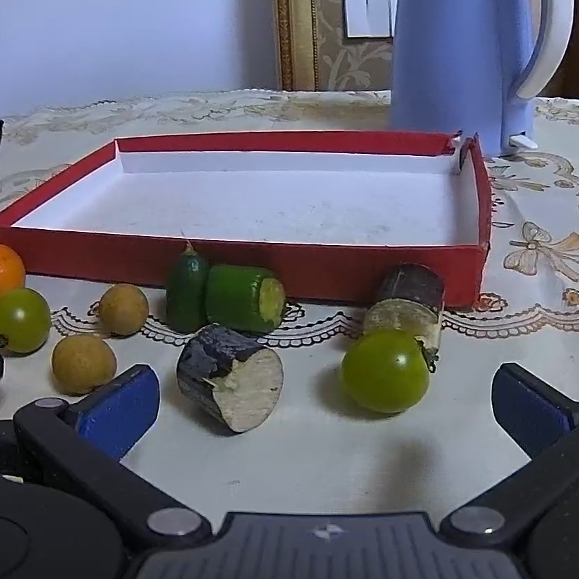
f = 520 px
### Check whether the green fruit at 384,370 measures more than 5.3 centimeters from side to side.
No

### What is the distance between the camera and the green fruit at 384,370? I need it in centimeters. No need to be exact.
19 centimeters.

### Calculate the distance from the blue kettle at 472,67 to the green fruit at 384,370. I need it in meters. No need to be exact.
I get 0.33 meters.

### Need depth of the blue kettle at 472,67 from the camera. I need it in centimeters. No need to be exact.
It's roughly 43 centimeters from the lens.

